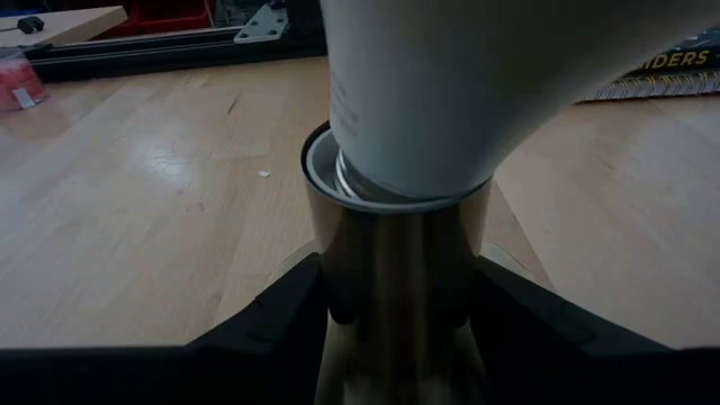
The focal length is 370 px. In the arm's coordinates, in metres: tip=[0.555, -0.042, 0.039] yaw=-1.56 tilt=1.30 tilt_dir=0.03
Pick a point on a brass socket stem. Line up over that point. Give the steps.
Brass socket stem: pixel (394, 281)
Going straight down, the gripper lands at: (397, 334)
Error right in the image ≈ -0.001 m
Error up in the image ≈ -0.026 m, ignoring height (the point only appears above the landing spot because of the viewpoint)
Image right, in the arm's axes = (cos(yaw), sin(yaw)) = (cos(-1.56), sin(-1.56)) = (0.011, -1.000)
Image up, in the arm's axes = (-sin(yaw), cos(yaw)) = (1.000, 0.011)
Move = error right · image right + error up · image up = -0.001 · (0.011, -1.000) + (-0.026) · (1.000, 0.011) = (-0.026, 0.001) m
New position = tip + move = (0.555, -0.042) + (-0.026, 0.001) = (0.529, -0.041) m
Distance to move = √((-0.026)² + 0.001²) = 0.026 m
Lined up before the move (within 0.02 m)? 0.026 ≥ 0.02, so no
